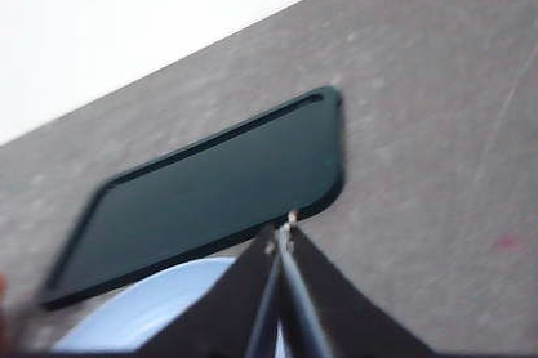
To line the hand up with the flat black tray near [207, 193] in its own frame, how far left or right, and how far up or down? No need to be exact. left 6 cm; down 15 cm
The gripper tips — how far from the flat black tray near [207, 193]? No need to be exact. 35 cm
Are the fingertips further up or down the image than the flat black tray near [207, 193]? down
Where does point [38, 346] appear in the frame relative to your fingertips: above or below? below
